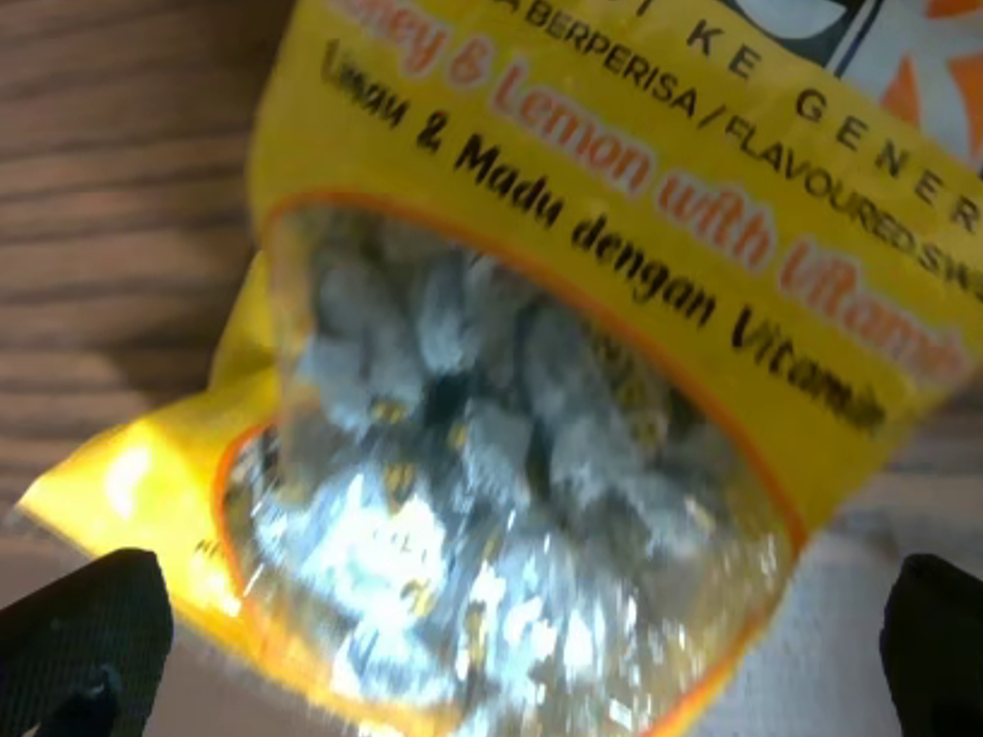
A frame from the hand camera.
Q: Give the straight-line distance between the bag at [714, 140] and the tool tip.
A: About 58 mm
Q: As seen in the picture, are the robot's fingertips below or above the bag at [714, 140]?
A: Below
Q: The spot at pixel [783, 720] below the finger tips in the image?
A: Yes
